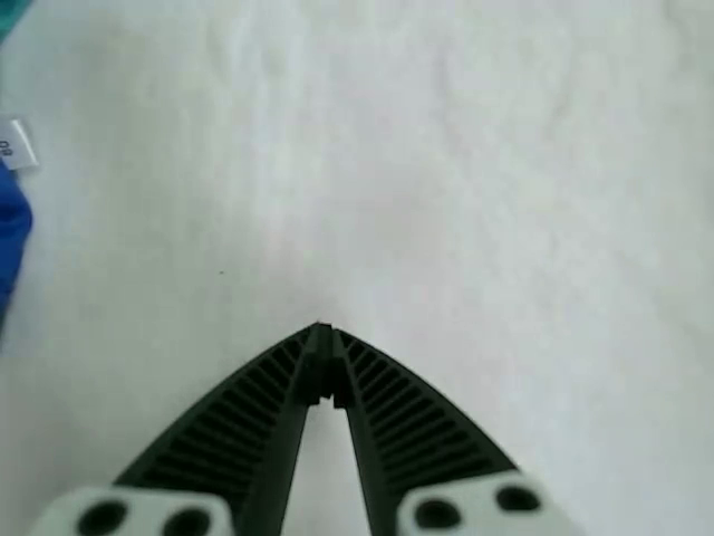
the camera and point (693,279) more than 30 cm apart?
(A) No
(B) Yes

A

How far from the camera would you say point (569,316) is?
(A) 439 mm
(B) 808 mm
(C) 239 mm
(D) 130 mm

D

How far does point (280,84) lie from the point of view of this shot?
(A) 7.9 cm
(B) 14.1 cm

B

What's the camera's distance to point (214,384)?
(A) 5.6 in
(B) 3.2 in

A

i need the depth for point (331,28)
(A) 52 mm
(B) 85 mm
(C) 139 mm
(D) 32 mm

C

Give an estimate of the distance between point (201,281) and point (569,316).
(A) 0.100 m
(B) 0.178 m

A

